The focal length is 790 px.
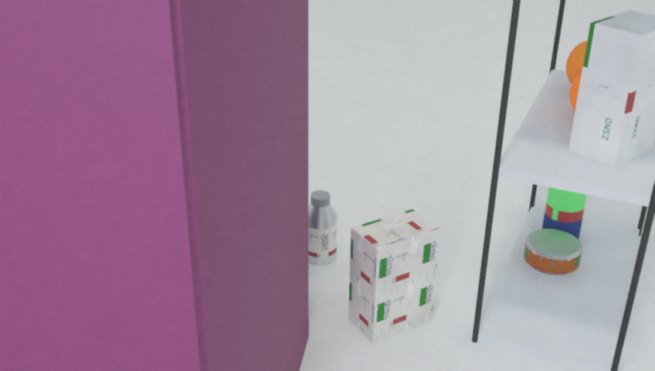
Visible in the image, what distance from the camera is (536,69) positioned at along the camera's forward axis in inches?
80.04

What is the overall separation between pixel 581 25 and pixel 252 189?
6.483 ft

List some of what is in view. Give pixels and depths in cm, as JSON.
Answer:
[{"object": "box", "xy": [616, 90], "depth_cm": 90.8}, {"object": "can", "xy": [552, 252], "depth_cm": 117.4}, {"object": "bottle", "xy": [322, 229], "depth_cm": 119.0}]

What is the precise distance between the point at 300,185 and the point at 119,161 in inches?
16.90

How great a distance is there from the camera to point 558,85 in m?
1.187

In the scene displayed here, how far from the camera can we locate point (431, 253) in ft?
3.411

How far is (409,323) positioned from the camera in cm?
107.7

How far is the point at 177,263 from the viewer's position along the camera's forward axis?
514 millimetres

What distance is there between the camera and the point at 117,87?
18.15 inches

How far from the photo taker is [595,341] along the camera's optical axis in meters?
1.047

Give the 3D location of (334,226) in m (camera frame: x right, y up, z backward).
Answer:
(0.011, -0.062, -1.201)

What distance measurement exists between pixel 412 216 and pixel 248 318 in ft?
1.389

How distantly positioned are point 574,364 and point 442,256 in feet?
0.967

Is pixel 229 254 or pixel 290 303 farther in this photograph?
pixel 290 303

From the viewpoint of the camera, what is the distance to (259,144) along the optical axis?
0.672 metres

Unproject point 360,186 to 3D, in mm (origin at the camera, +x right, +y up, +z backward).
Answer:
(61, -2, -1453)

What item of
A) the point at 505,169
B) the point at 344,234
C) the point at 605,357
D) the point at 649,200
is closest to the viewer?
the point at 649,200
